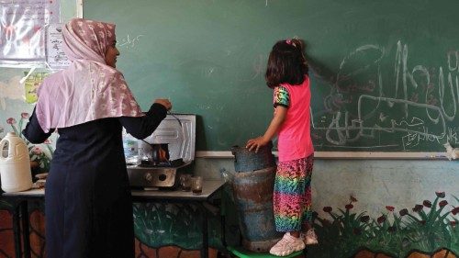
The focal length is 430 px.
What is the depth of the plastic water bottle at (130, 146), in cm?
286.7
